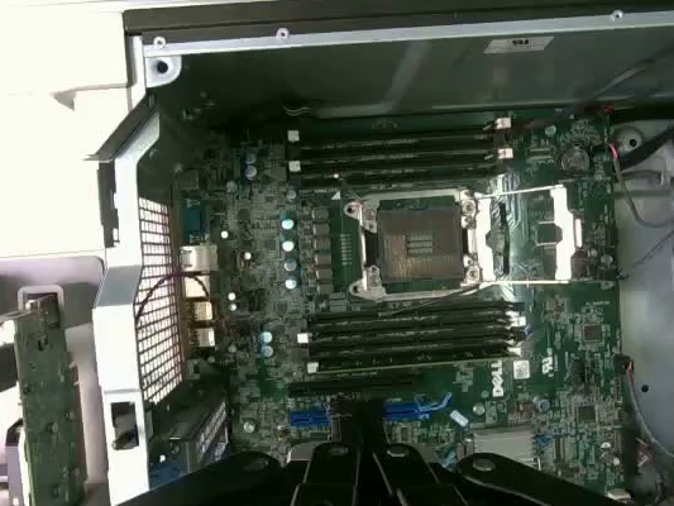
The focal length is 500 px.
Judging from the image, how far is point x=132, y=463 from point x=353, y=74 (centimeters)? Number only.
Answer:
21.6
Judging from the image, how far is point x=355, y=124 from point x=472, y=289 (centimeters)? Number only.
Answer:
14.1
Judging from the image, how far is point x=276, y=323 from point x=560, y=180 (centimeters)? Number only.
Answer:
22.6
point x=512, y=406 vs point x=132, y=463, which is further away
Answer:
point x=512, y=406
